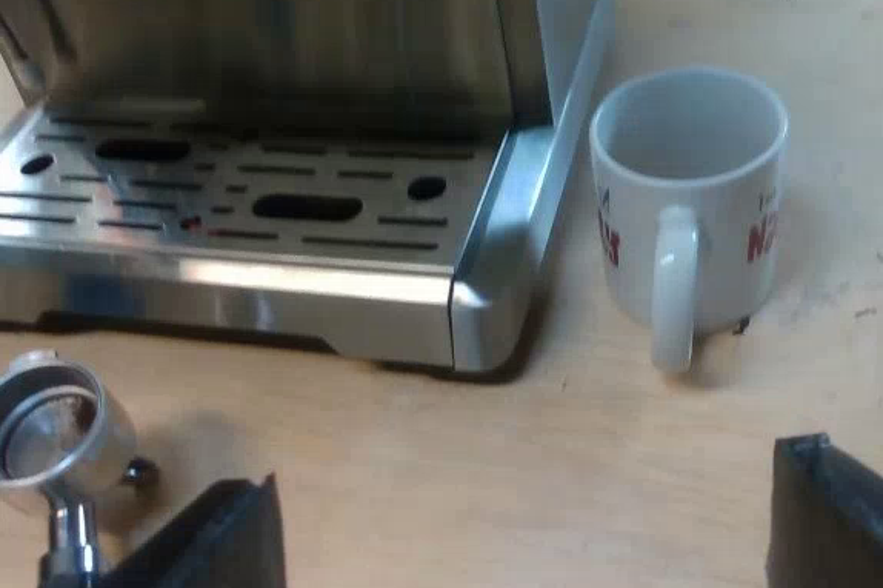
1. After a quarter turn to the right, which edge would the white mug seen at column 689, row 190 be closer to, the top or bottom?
Bottom.
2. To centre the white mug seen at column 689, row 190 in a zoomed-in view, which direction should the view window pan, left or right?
Right.
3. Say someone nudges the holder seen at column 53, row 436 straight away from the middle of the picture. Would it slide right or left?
Left.
